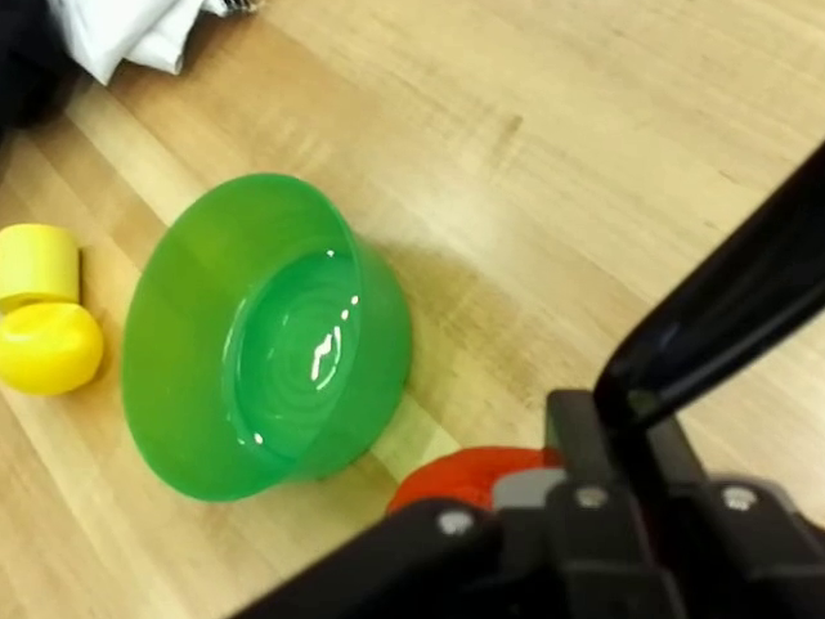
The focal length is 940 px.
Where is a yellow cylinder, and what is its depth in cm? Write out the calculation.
Location: (39, 261)
Endpoints: (37, 224), (37, 303)
Size in pixels = 303 − 224 = 79 px
True size ≈ 4.0 cm
Depth = focal length × true size / size in pixels = 940 × 4.0 / 79 = 47.6 cm
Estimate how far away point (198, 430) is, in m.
0.372
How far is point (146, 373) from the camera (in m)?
0.372
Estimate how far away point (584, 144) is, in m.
0.329
